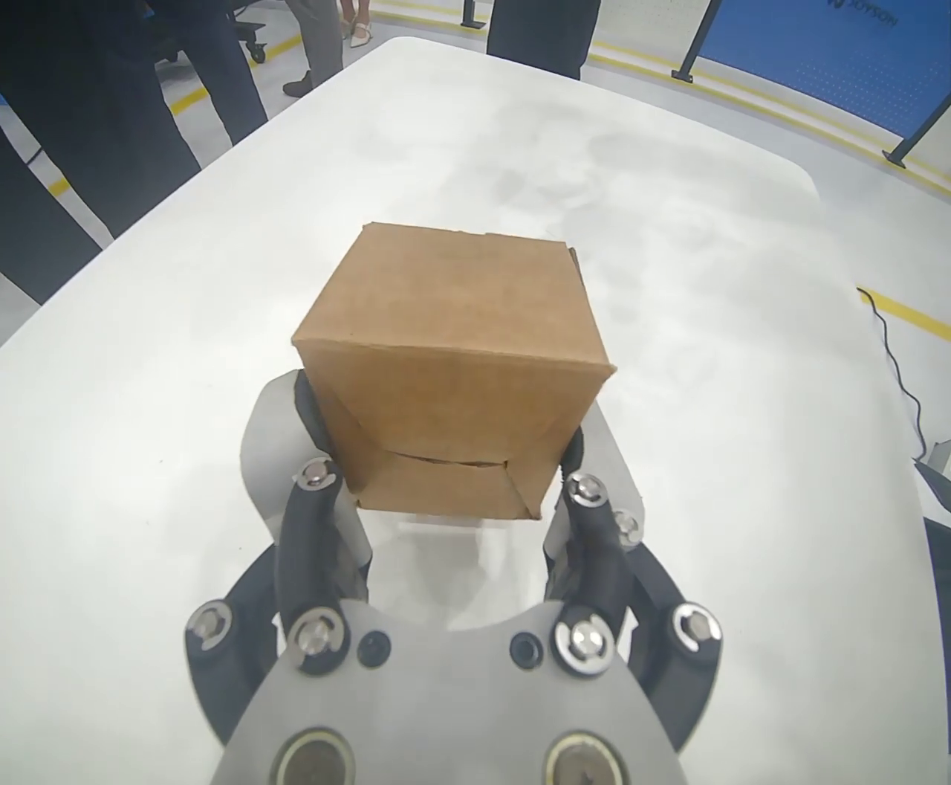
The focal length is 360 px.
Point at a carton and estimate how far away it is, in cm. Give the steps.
Pixel: (452, 370)
Edge pixels: (301, 359), (600, 389)
Apparent span = sqrt((600 - 301)**2 + (389 - 359)**2) = 301 px
Physical span ~ 7.7 cm
Depth = focal length * physical span / apparent span = 360 * 7.7 / 301 = 9.2 cm
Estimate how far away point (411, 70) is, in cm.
41.6
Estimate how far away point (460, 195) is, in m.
0.305
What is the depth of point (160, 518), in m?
0.160
